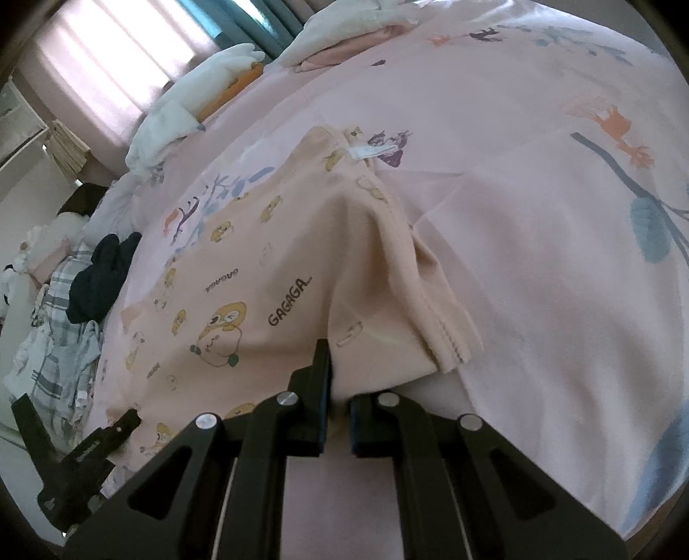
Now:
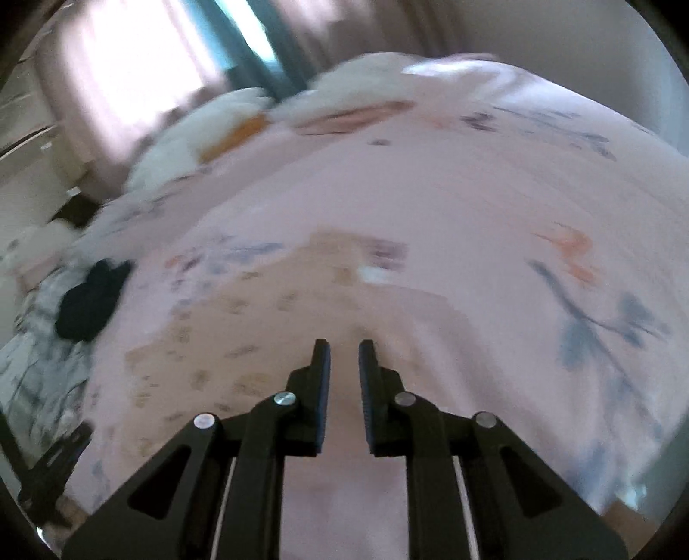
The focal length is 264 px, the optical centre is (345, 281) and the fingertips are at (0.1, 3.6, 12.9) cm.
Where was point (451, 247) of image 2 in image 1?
[469, 128]
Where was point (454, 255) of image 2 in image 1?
[475, 134]
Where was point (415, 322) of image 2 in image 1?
[429, 204]
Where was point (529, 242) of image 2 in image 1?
[565, 120]
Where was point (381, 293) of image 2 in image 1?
[382, 176]
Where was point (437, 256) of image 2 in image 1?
[452, 137]
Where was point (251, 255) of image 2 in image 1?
[244, 185]
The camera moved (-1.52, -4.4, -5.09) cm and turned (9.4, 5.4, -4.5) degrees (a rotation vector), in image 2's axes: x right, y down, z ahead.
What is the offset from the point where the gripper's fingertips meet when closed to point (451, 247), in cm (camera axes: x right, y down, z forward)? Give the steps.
Same point in image 1: (469, 128)
Lens distortion: too large to triangulate
Depth ≈ 21.7 cm
Right of the camera ≈ 9.2 cm
Down from the camera ≈ -3.0 cm
Offset = (right, down, depth) − fingertips = (9.2, -3.0, 21.7) − (0.1, 3.6, 12.9) = (9.1, -6.6, 8.8) cm
Between the fingers? no
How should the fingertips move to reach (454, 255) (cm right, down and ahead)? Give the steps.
Same point in image 1: (475, 134)
Lens distortion: too large to triangulate
Depth ≈ 21.0 cm
Right of the camera ≈ 9.3 cm
Down from the camera ≈ -2.2 cm
Offset = (right, down, depth) − fingertips = (9.3, -2.2, 21.0) − (0.1, 3.6, 12.9) = (9.2, -5.8, 8.1) cm
Between the fingers? no
